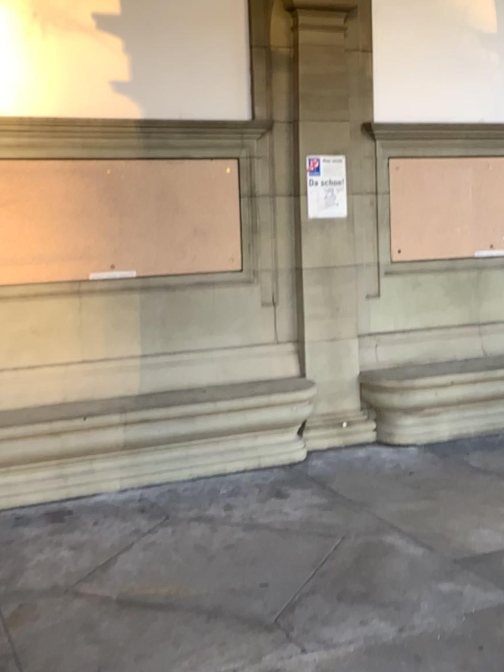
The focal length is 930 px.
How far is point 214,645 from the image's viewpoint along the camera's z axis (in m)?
3.60

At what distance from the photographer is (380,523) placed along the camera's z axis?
4.89 metres

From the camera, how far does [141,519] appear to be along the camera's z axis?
5093 millimetres

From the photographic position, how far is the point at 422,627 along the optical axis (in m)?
3.68

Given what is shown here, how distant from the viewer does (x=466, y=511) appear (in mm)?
5031

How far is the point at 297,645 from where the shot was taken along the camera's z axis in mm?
3583

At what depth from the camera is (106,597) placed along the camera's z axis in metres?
4.05

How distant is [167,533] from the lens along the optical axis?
4864 mm
